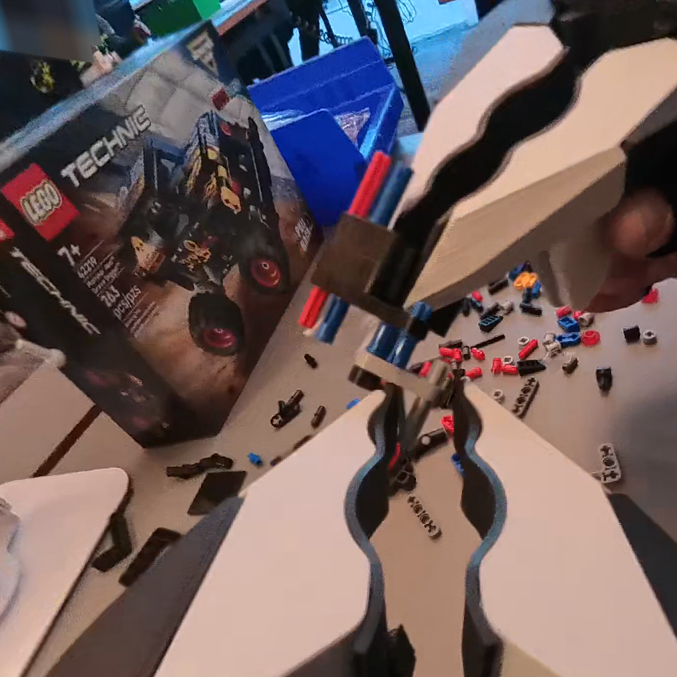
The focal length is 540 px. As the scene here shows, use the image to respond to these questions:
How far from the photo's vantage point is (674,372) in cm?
26.3

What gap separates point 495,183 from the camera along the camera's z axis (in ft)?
0.453

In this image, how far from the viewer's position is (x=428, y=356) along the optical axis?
0.365m

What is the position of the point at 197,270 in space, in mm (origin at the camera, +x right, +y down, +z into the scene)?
(-94, -40, 422)

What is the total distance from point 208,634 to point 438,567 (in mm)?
197

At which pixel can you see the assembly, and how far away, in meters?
(353,249), 0.142 meters

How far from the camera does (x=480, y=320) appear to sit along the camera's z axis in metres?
0.364

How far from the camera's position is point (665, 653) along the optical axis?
2.16 inches

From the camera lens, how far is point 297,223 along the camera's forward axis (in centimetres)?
54.6

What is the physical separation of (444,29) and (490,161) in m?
4.386

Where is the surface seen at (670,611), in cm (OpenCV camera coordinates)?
(4.5, 3.7, 6.0)

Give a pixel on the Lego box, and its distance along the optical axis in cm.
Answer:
(121, 249), 37.2 cm

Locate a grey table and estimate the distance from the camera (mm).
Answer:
[655, 429], 242 mm

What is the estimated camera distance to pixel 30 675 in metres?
0.308

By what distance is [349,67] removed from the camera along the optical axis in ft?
2.284
